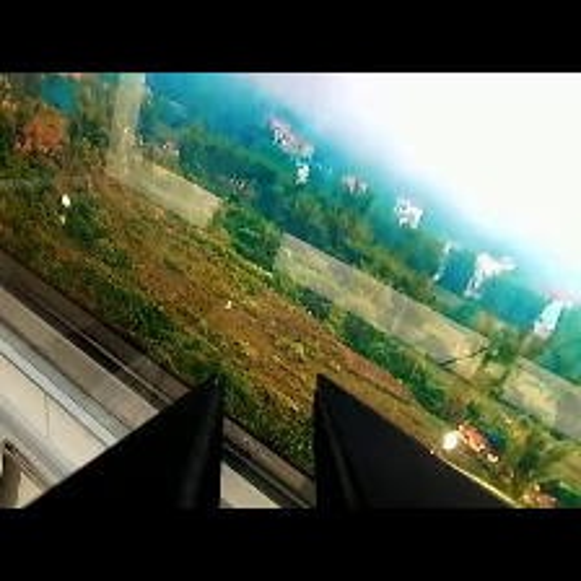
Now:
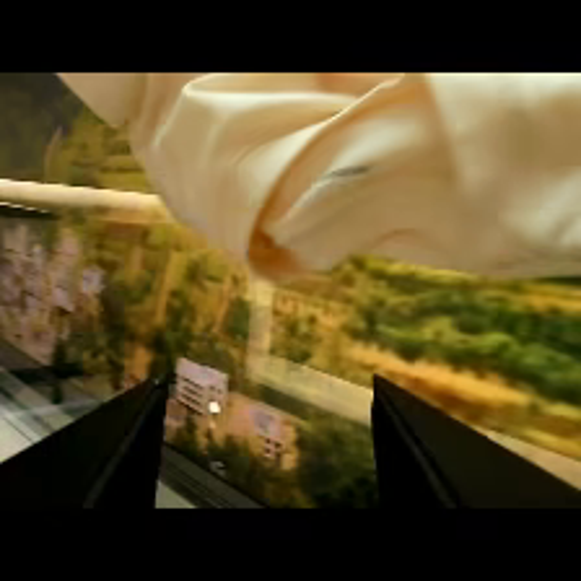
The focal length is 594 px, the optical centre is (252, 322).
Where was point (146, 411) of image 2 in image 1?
on the gripper
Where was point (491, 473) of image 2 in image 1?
on the gripper
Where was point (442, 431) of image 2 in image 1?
on the gripper
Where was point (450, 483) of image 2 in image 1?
on the gripper
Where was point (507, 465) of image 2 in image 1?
on the gripper
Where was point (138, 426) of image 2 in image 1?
on the gripper
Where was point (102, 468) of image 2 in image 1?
on the gripper
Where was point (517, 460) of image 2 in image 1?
on the gripper
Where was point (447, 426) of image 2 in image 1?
on the gripper
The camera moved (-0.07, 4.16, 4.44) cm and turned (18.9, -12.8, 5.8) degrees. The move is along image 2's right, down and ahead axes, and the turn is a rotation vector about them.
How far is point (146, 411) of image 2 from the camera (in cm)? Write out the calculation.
Same point in image 1: it moves with the camera, so can't triangulate
Estimated depth ~ 14.4 cm
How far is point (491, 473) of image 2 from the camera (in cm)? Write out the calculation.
Same point in image 1: it moves with the camera, so can't triangulate
Estimated depth ~ 10.9 cm
